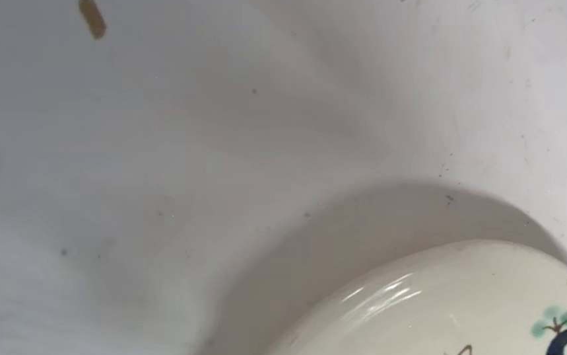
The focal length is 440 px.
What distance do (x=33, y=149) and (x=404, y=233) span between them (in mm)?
105

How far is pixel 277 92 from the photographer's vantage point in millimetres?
142

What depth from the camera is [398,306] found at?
0.15 metres

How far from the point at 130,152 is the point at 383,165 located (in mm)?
73

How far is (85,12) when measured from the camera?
0.13 m

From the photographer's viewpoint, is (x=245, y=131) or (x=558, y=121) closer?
(x=245, y=131)

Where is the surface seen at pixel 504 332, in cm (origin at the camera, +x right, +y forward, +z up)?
(8.5, 15.4, -5.6)

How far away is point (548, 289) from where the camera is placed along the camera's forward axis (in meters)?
0.15

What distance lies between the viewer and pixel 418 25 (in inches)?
5.90

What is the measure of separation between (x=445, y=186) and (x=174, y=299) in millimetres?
95

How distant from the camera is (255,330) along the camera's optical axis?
14.5 centimetres

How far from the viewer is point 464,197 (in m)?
0.16

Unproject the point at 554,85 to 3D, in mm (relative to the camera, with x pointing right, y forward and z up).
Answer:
(109, 162, 36)

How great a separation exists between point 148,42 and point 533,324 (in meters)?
0.16

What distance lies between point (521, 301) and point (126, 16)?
0.15 m

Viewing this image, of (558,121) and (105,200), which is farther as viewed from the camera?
(558,121)

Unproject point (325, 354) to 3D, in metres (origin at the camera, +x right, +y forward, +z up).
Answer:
(0.014, 0.143, -0.054)

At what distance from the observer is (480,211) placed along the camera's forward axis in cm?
15.9

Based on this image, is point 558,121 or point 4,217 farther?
point 558,121

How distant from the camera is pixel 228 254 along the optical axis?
0.14 meters

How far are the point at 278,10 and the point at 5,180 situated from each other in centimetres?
7.9
